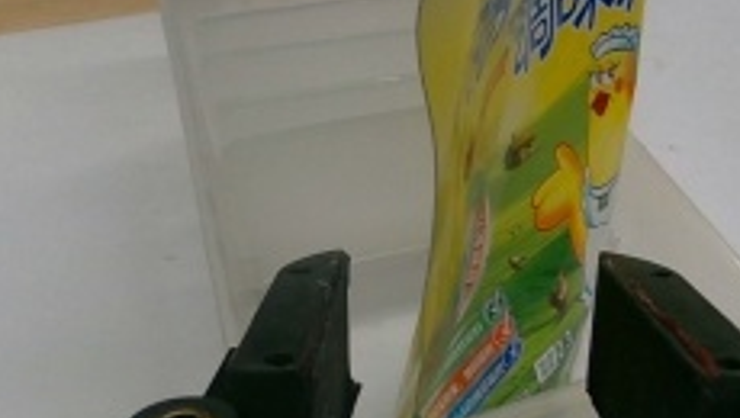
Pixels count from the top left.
Prompt: Based on this photo, what's the distance between point (313, 316) and point (603, 127)?
A: 188mm B: 125mm
Response: B: 125mm

Prompt: Along the viewing direction, how far away is point (674, 336)?
A: 35mm B: 78mm C: 52mm
Response: B: 78mm

Prompt: Say which is nearer to the lens: point (313, 316) or point (603, 127).
A: point (603, 127) B: point (313, 316)
Response: B: point (313, 316)

Prompt: Which is the more distant of point (484, 332) and point (677, 345)?
A: point (484, 332) B: point (677, 345)
Response: A: point (484, 332)

Prompt: From where this photo was taken, how far away is point (535, 345)?
A: 180mm B: 89mm C: 367mm
Response: A: 180mm

Prompt: Need depth of point (606, 104) from the camera.
A: 110mm B: 66mm C: 184mm
Response: C: 184mm

